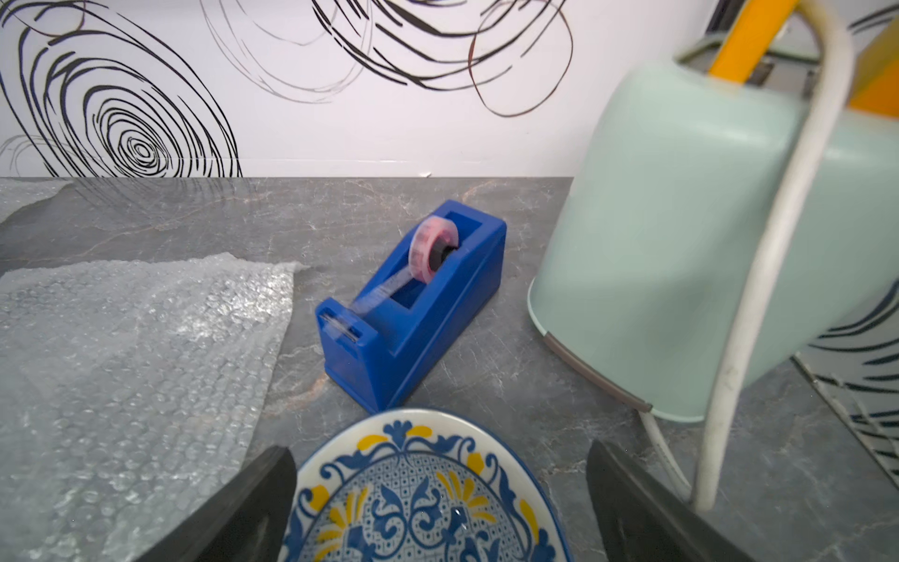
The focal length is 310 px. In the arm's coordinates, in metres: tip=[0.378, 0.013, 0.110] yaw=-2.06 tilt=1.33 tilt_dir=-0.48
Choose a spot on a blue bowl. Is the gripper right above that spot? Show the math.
Blue bowl: at (423, 486)
Going straight down, the gripper lands at: (445, 528)
Gap right in the image ≈ -0.011 m
Gap up in the image ≈ 0.014 m
Image right, in the arm's axes = (cos(yaw), sin(yaw)) = (cos(-2.06), sin(-2.06)) = (-0.470, -0.883)
Image up, in the arm's axes = (-sin(yaw), cos(yaw)) = (0.883, -0.470)
Move = gap right × image right + gap up × image up = -0.011 × (-0.470, -0.883) + 0.014 × (0.883, -0.470) = (0.018, 0.003) m
New position = tip + move = (0.378, 0.013) + (0.018, 0.003) = (0.396, 0.016) m
Distance to move = √(0.018² + 0.003²) = 0.018 m
Lined up (within 0.02 m)? 0.018 < 0.02, so yes
